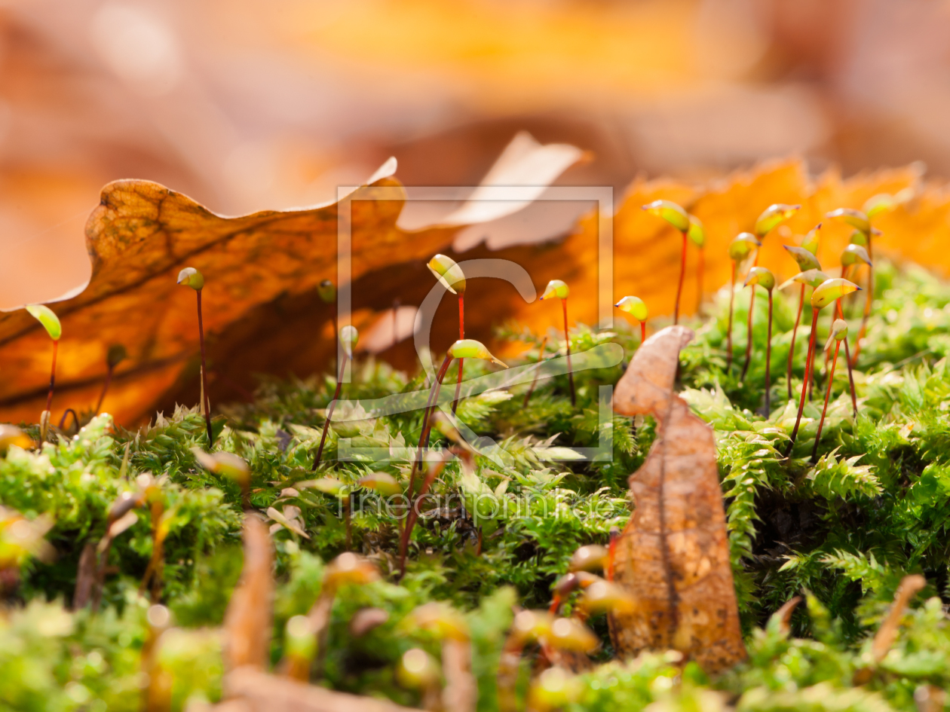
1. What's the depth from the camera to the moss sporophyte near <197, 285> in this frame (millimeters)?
The moss sporophyte near <197, 285> is at a depth of 90 mm.
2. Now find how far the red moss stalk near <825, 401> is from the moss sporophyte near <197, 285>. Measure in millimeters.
The vector from the moss sporophyte near <197, 285> to the red moss stalk near <825, 401> has a length of 62 mm.
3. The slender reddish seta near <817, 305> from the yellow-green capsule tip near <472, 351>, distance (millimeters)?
The actual distance between the slender reddish seta near <817, 305> and the yellow-green capsule tip near <472, 351> is close to 32 mm.
